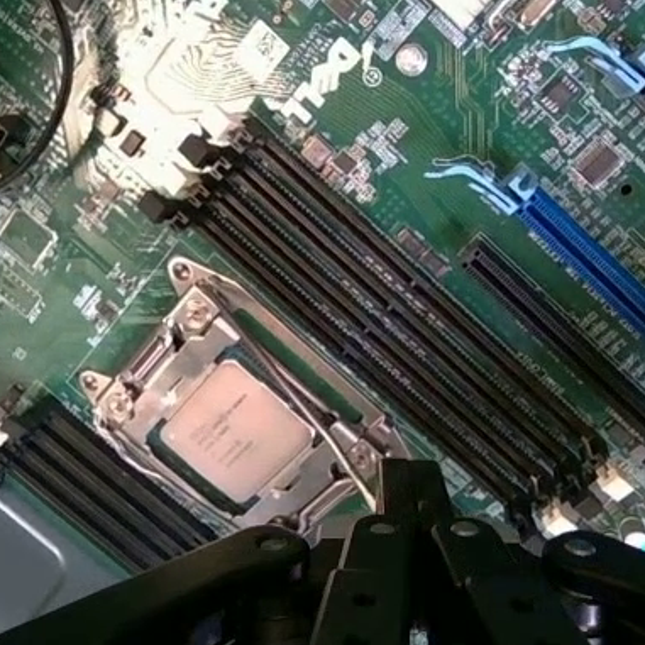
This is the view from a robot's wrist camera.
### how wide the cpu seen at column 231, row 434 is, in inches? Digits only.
1.5

